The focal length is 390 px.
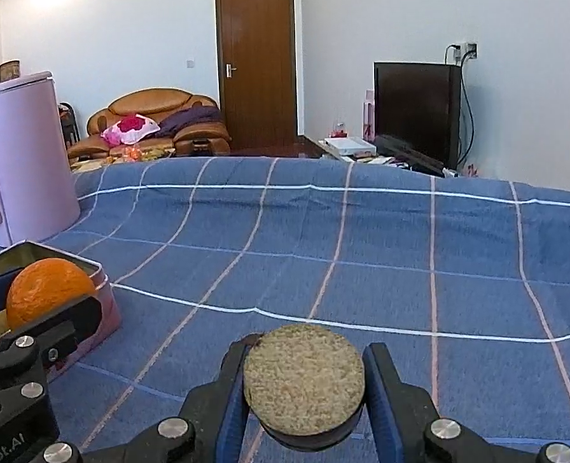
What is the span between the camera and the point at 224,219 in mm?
422

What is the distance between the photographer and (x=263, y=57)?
4.092 metres

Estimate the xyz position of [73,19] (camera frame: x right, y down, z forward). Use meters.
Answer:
(-2.361, -2.372, 3.410)

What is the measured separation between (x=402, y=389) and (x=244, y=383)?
4.1 cm

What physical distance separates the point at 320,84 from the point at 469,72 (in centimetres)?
231.5

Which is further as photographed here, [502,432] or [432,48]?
[432,48]

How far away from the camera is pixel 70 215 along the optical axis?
48.4cm

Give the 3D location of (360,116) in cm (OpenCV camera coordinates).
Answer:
(54.9, -85.8, 277.2)

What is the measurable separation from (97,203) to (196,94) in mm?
3893

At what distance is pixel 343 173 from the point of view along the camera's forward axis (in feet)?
1.350

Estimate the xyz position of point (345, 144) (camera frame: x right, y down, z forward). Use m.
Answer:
(0.349, -0.510, 2.217)

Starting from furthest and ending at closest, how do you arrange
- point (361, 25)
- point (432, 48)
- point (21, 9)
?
point (21, 9)
point (361, 25)
point (432, 48)

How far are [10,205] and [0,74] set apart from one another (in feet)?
14.863

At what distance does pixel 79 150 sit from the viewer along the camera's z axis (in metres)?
3.107

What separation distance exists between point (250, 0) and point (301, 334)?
14.918 ft

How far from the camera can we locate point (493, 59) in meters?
1.296

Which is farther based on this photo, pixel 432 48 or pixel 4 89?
pixel 432 48

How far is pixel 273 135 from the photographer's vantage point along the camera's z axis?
445.1cm

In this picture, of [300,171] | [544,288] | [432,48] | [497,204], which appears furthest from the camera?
[432,48]

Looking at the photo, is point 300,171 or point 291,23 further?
point 291,23

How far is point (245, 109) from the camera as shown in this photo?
425.9 centimetres

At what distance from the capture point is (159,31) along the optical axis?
12.174 ft

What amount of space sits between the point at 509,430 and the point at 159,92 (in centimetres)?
414.3
